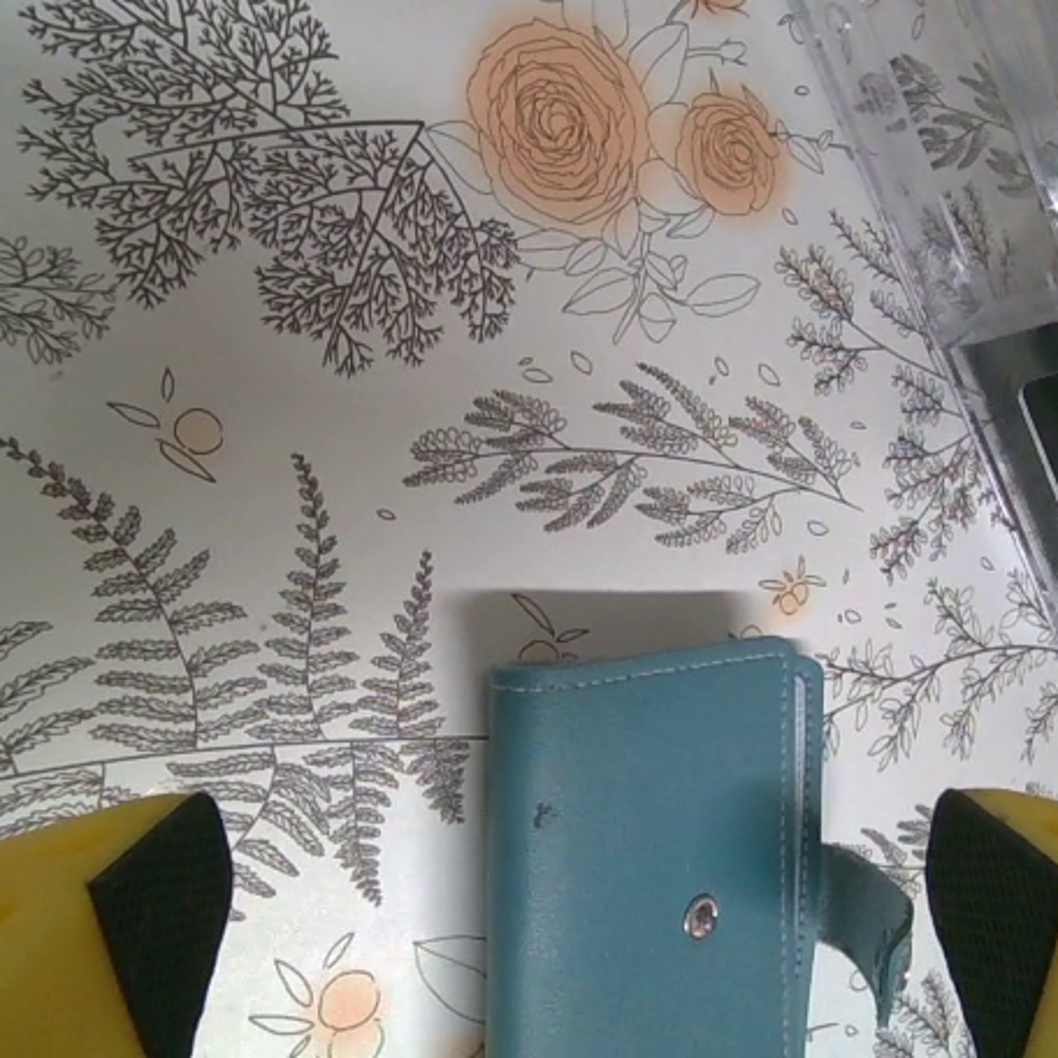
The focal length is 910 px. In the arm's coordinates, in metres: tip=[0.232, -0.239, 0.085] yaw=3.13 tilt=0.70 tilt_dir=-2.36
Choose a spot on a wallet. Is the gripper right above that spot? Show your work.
Wallet: pixel (664, 882)
Going straight down, the gripper lands at: (363, 714)
Error right in the image ≈ 0.050 m
Error up in the image ≈ -0.033 m
Image right, in the arm's axes = (cos(yaw), sin(yaw)) = (cos(3.13), sin(3.13)) = (-1.000, 0.012)
Image up, in the arm's axes = (-sin(yaw), cos(yaw)) = (-0.012, -1.000)
Move = error right × image right + error up × image up = 0.050 × (-1.000, 0.012) + (-0.033) × (-0.012, -1.000) = (-0.050, 0.034) m
Goal = tip + move = (0.232, -0.239) + (-0.050, 0.034) = (0.182, -0.205) m
Distance to move = √((-0.050)² + 0.034²) = 0.060 m
Lined up (within 0.02 m)? 0.060 ≥ 0.02, so no
